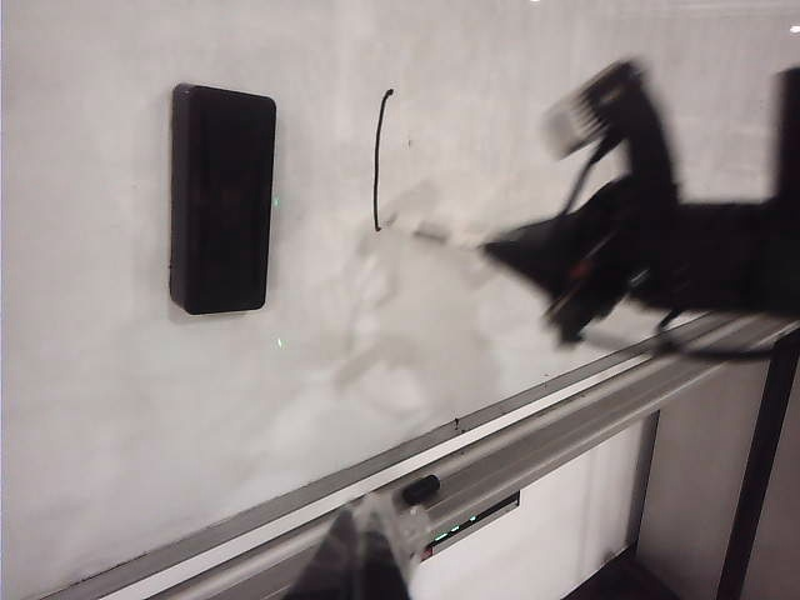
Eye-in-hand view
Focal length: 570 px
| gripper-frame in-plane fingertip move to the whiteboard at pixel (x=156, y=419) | Left 153 mm; down 160 mm. |
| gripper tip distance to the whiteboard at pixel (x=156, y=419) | 306 mm. |
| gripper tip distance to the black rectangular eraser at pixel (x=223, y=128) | 267 mm. |
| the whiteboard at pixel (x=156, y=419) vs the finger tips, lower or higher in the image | Higher. |
